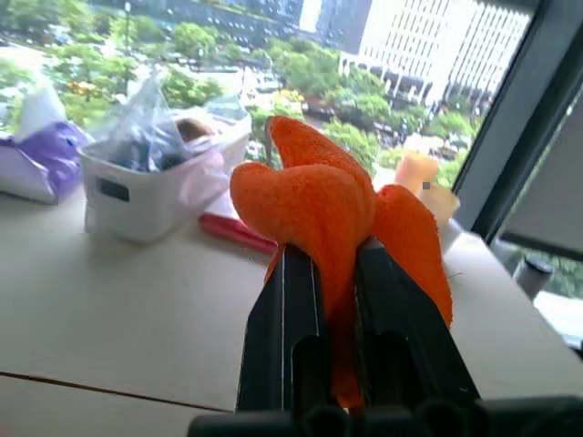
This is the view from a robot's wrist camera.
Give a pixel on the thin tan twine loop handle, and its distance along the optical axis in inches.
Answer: Not in this picture
Given 5 inches, is the point at [355, 301] nearer the camera than that? Yes or no?
Answer: Yes
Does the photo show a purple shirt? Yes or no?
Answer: No
How far away from the viewer does the orange plush toy at [318, 199] sit? Report lengths in inches.
Answer: 3.2 inches
